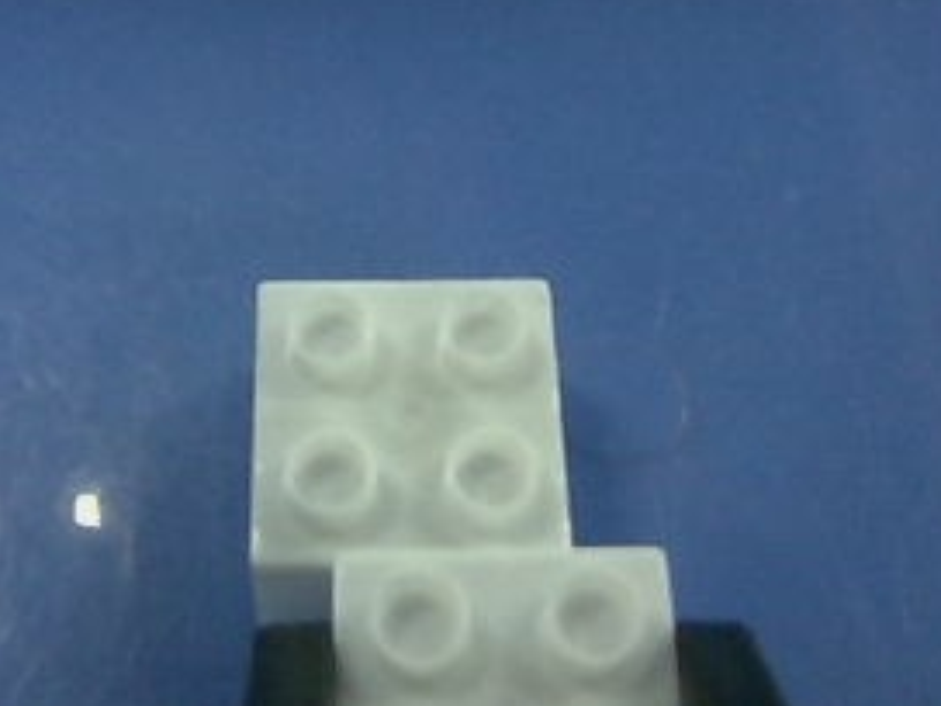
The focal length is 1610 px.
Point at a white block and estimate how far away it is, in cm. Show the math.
Pixel: (403, 396)
Edges: (255, 453), (562, 445)
Apparent size = √((562 − 255)² + (453 − 445)²) = 307 px
Actual size ≈ 3.2 cm
Distance = focal length × actual size ÷ apparent size = 1610 × 3.2 ÷ 307 = 16.8 cm
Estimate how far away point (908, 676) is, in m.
0.17
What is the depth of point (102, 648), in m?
0.17
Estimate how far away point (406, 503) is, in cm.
16.2
